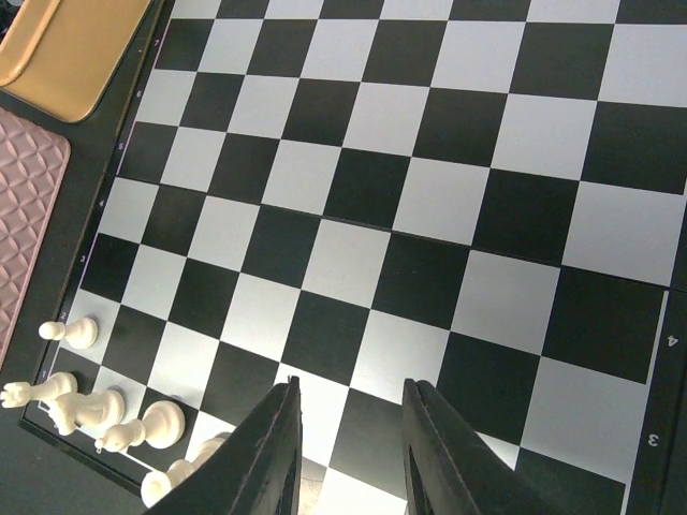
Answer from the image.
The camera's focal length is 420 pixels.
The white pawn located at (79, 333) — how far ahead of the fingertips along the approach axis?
94mm
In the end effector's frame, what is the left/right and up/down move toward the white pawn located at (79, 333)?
Left 132mm, then down 50mm
